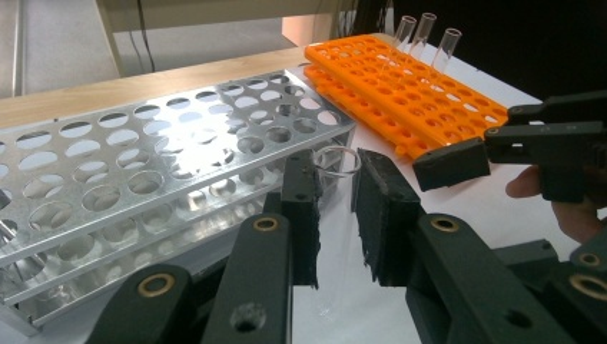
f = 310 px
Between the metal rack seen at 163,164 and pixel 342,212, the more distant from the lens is the metal rack seen at 163,164.
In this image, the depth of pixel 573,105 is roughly 0.174 meters.
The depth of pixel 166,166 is 0.191 meters.
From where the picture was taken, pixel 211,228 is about 0.228 meters away.
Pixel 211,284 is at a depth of 0.069 meters.
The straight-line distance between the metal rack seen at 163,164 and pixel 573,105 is 0.242 meters.
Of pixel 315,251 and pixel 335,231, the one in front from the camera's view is pixel 315,251.
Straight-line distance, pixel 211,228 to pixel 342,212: 0.141 meters.
